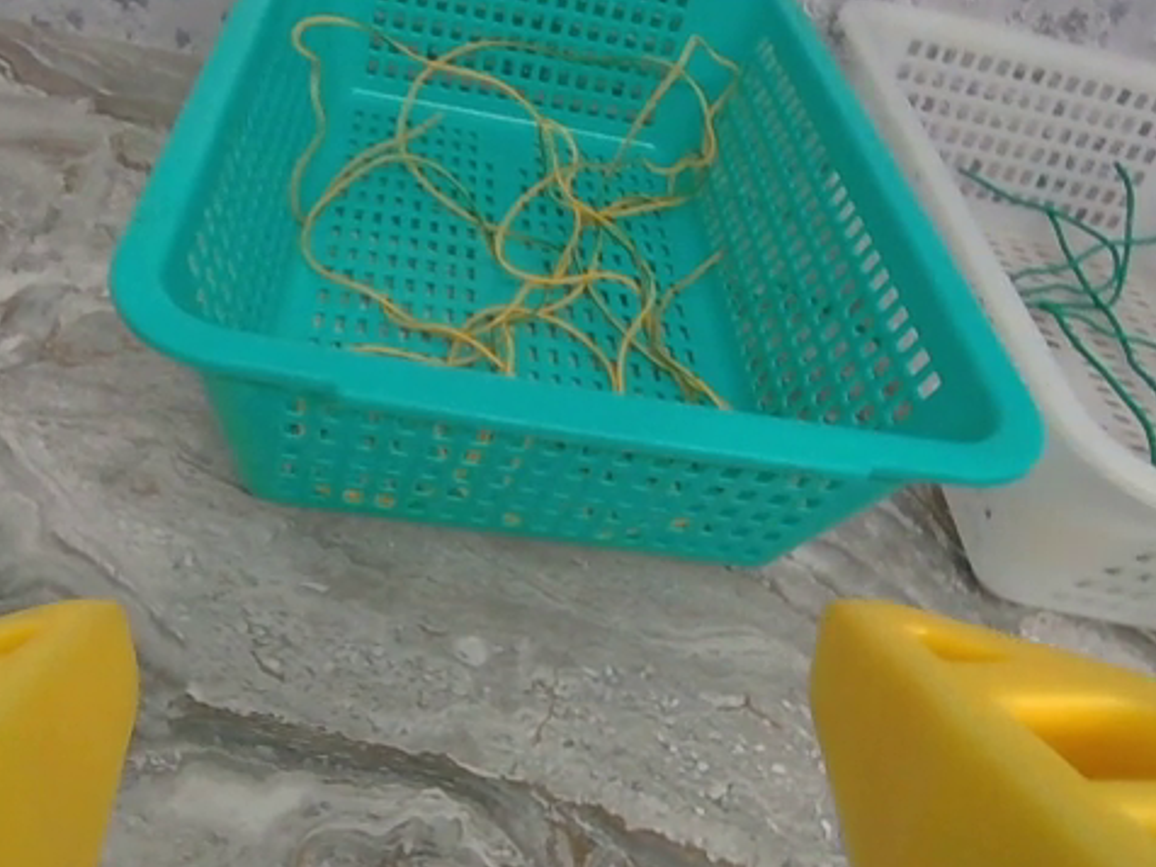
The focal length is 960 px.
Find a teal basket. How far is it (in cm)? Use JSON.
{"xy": [839, 329], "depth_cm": 35.8}
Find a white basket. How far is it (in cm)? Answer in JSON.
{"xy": [1113, 537], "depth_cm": 28.9}
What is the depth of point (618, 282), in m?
0.45
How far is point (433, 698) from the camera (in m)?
0.28
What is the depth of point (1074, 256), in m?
0.55
